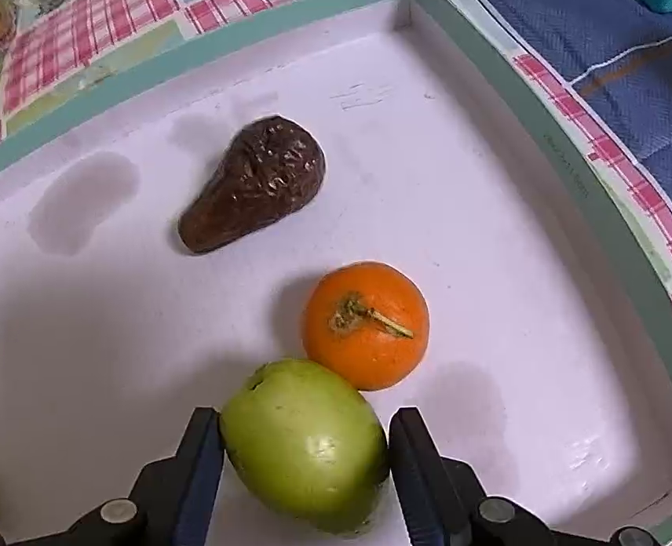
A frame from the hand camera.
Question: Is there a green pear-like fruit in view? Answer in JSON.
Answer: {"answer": true}

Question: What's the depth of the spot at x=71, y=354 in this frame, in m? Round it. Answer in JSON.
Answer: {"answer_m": 0.16}

